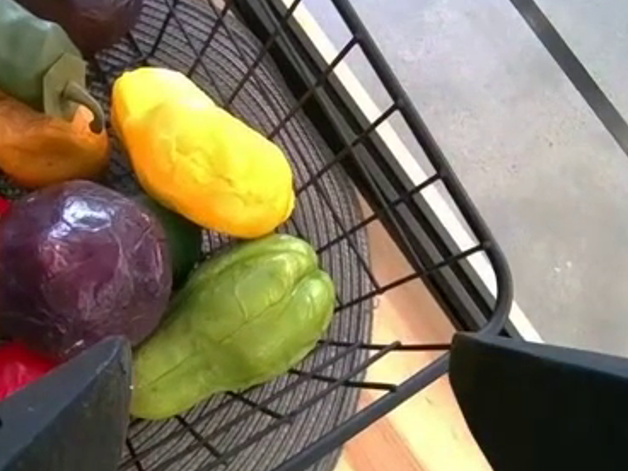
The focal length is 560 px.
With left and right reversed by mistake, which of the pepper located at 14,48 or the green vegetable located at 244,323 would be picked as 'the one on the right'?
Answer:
the pepper
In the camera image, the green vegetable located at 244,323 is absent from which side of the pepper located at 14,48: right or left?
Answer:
left
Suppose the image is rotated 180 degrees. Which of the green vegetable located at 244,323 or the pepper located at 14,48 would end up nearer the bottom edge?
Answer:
the pepper
